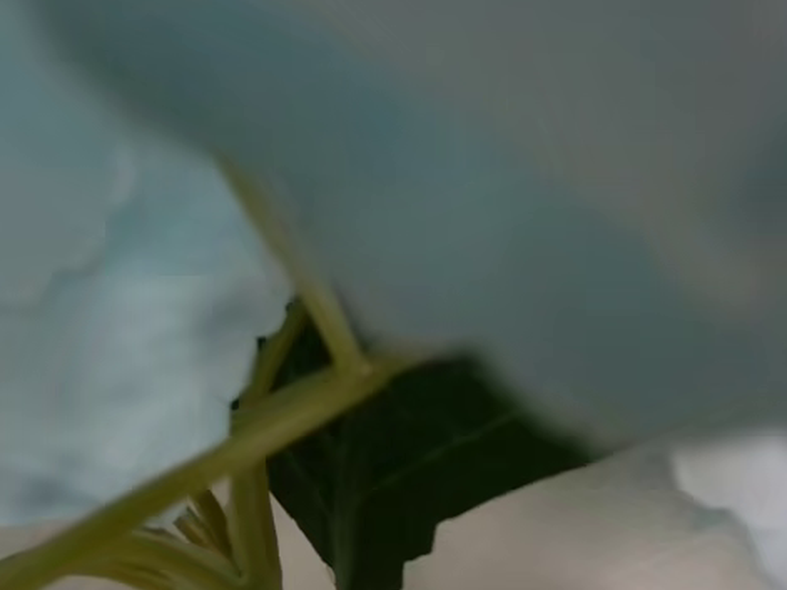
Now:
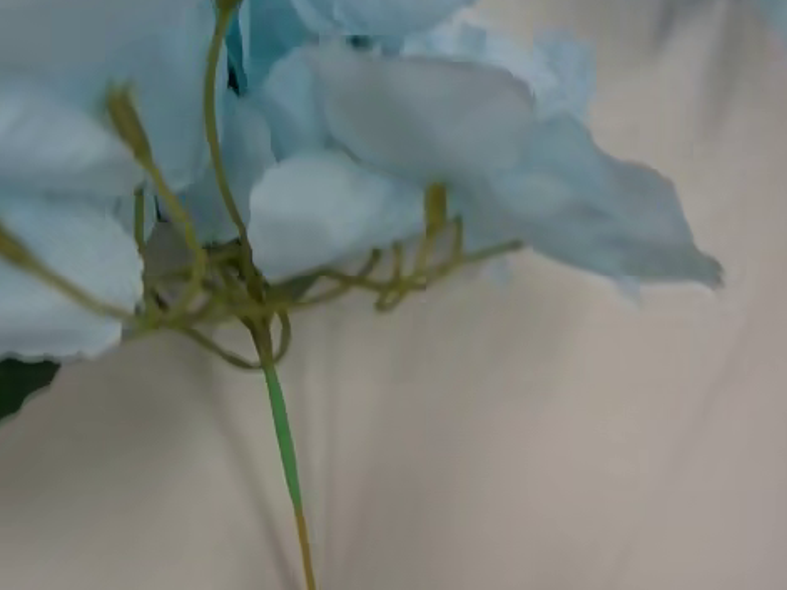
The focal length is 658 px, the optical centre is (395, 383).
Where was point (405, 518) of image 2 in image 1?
out of view
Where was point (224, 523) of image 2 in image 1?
out of view
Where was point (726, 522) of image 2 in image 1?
out of view
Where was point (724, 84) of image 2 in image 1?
out of view
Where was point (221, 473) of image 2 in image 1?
out of view
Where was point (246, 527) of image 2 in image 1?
out of view
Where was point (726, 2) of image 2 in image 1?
out of view
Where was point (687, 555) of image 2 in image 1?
out of view
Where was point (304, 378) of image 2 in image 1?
out of view
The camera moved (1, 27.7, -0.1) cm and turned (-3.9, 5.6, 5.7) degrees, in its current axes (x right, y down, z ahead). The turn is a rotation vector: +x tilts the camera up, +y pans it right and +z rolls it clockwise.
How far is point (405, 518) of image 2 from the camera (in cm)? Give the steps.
Same point in image 1: out of view, so can't triangulate
Depth by eye ~ 22.1 cm
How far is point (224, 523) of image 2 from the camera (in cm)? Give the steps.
Same point in image 1: out of view, so can't triangulate
Depth by eye ~ 20.4 cm
